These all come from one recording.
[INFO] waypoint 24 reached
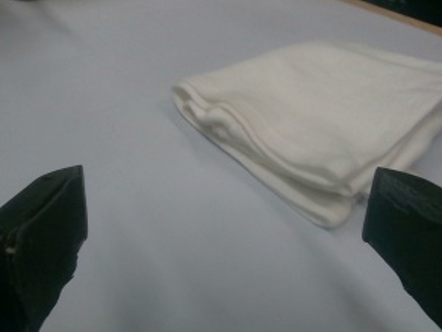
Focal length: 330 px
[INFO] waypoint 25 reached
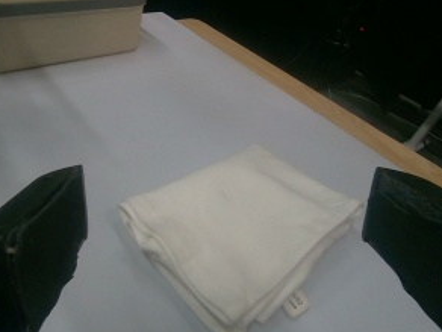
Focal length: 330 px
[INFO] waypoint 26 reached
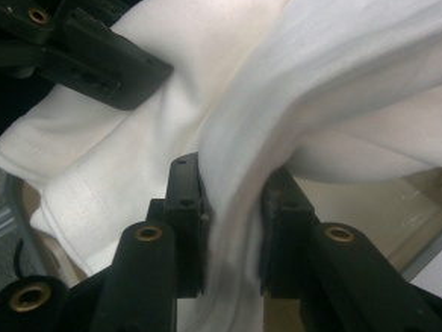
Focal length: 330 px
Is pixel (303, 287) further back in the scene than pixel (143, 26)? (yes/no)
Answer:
No
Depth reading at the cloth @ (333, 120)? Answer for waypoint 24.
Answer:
About 20.1 centimeters from the camera.
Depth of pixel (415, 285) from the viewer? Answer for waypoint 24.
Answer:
The camera is 8.1 centimeters from pixel (415, 285).
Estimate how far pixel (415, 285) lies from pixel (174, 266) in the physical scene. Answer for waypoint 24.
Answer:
Approximately 10.0 centimeters.
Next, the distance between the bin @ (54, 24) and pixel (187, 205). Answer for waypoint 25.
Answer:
About 31.1 centimeters.
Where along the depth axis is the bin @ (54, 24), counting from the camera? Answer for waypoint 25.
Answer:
Approximately 40.4 centimeters.
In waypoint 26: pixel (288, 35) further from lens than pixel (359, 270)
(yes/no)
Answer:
Yes
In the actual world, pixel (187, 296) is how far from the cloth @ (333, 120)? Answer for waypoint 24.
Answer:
It's about 13.1 centimeters.
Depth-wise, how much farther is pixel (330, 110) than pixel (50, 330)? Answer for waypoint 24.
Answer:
Around 8.2 centimeters, I think.
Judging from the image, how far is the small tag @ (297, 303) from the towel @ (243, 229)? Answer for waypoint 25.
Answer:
About 7.0 centimeters apart.
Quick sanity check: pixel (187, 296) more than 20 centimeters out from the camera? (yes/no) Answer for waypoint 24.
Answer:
No
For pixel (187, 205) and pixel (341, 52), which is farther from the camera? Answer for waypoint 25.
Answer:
Pixel (341, 52) is more distant.
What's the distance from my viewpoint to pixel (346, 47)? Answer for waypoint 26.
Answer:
The depth is 7.6 centimeters.
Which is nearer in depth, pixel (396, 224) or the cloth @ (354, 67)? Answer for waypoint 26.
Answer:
That would be the cloth @ (354, 67).
